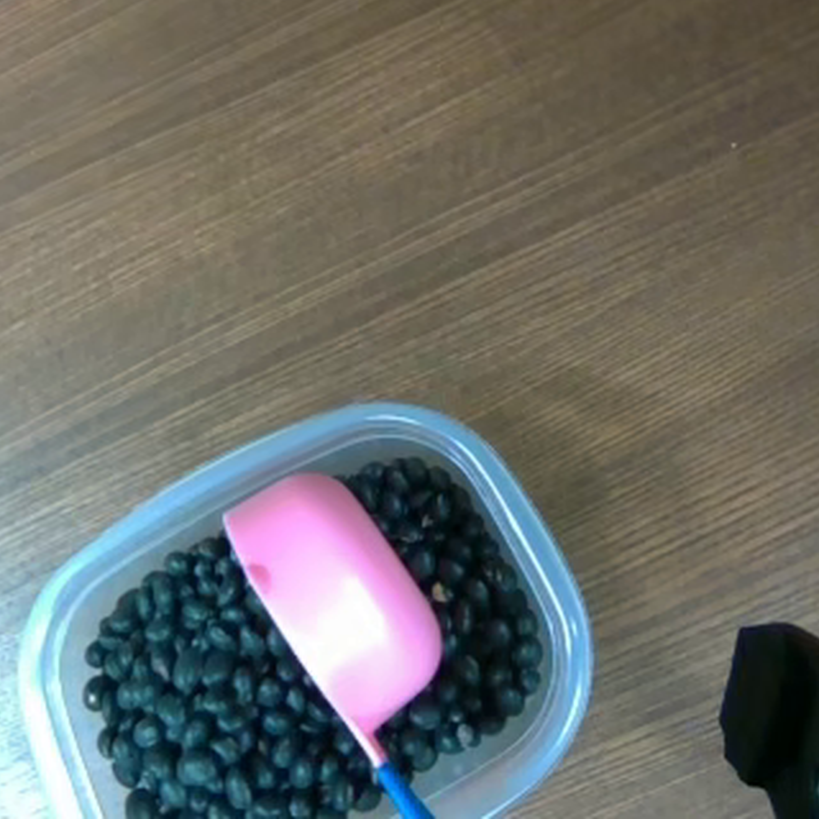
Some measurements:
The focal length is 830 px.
The separation between the fingertips and the pink scoop measures 12 cm.
